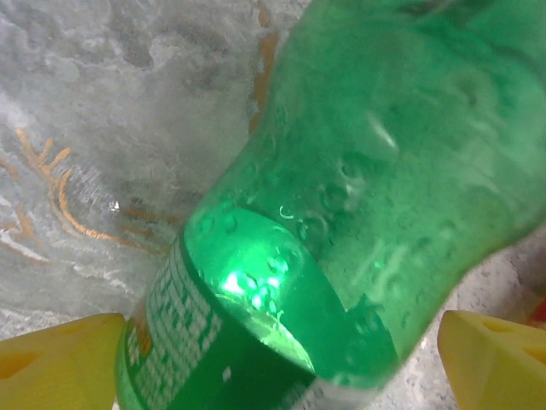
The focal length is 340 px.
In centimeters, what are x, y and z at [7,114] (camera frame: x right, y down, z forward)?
(-7.8, -2.6, 9.6)

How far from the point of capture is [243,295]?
6.2 cm

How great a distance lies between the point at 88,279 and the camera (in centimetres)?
11.7

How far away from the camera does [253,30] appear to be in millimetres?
93

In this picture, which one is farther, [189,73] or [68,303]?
[68,303]

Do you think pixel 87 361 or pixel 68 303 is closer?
pixel 87 361

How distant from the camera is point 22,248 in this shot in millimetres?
111

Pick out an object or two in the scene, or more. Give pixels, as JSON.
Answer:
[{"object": "green plastic bottle", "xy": [384, 171]}]

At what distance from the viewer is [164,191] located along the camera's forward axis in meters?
0.108

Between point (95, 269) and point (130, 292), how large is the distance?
0.58 inches

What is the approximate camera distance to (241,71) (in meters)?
0.096

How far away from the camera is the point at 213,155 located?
0.105 metres

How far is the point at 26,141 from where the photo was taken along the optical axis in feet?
0.325

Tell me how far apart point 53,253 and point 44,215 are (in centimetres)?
1.4

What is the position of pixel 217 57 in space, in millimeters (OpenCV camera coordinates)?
(-17, -42, 95)

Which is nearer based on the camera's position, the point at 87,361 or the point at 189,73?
the point at 87,361

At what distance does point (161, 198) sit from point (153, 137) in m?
0.020

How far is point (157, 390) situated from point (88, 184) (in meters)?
0.068
